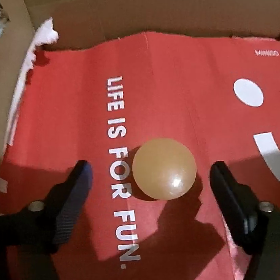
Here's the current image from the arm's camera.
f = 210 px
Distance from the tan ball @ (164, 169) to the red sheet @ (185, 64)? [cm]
10.4 cm

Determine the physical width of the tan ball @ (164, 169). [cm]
3.8 cm

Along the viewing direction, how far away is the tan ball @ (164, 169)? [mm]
116 mm

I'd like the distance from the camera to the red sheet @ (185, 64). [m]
0.183 m

